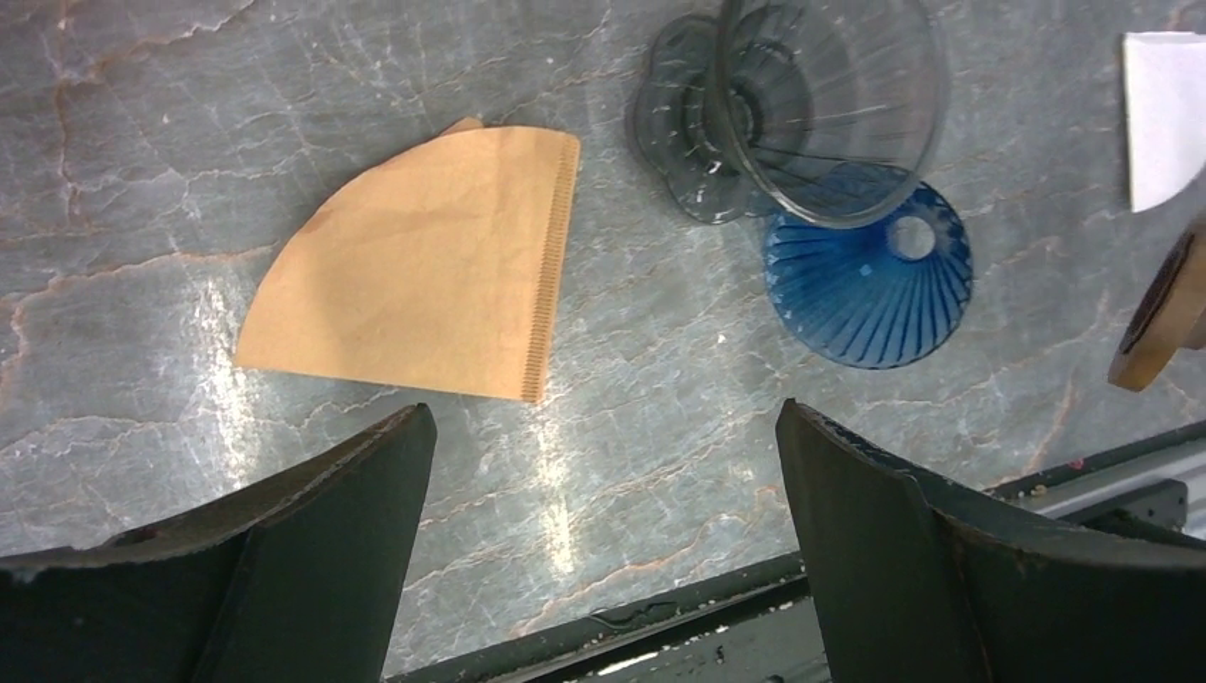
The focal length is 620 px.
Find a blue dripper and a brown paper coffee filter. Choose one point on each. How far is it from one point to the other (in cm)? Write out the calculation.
Blue dripper: at (868, 285), depth ≈ 32.5 cm
Brown paper coffee filter: at (418, 256), depth ≈ 24.0 cm
Offset in the image plane ≈ 21.1 cm
Depth offset = 32.5 - 24.0 = 8.5 cm
Total distance = sqrt(offset in the image plane^2 + depth offset^2) = sqrt(21.1^2 + 8.5^2) = 22.7 cm
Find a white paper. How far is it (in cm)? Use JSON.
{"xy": [1166, 114], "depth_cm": 42.0}
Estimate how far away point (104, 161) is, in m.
0.203
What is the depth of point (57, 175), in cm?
19.8
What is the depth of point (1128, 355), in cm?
30.0
